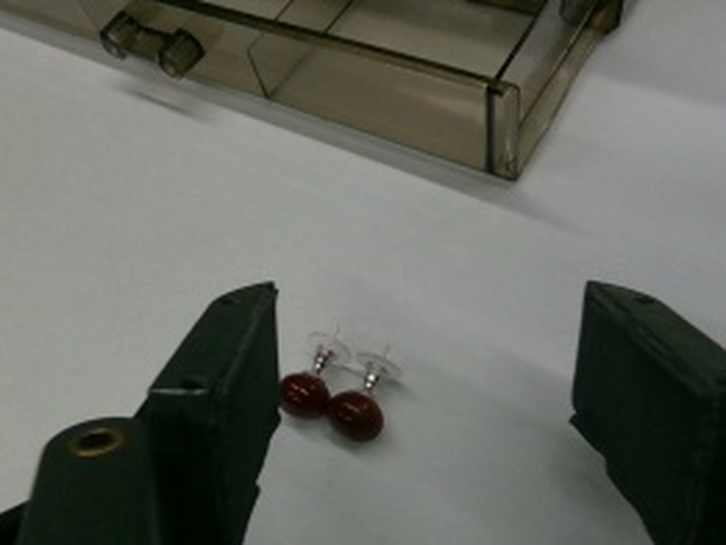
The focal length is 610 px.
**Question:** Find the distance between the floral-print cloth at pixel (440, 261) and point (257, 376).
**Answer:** No floral-print cloth in this image

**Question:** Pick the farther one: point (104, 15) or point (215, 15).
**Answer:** Point (104, 15)

